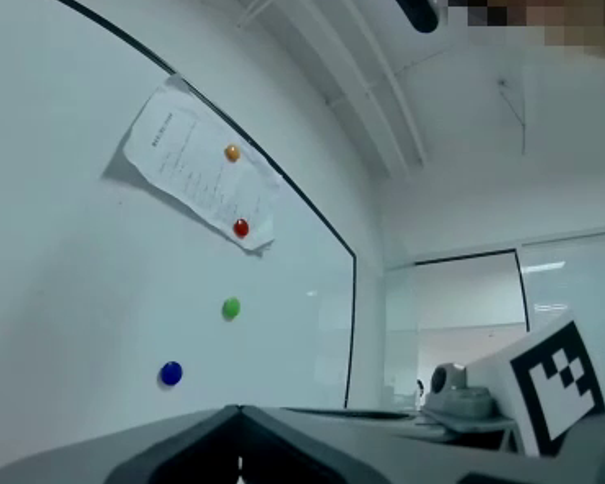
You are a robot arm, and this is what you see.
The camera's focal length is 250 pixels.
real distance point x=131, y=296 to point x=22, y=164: 19.0cm
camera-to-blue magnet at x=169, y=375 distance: 23.3cm
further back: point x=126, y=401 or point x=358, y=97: Point x=358, y=97
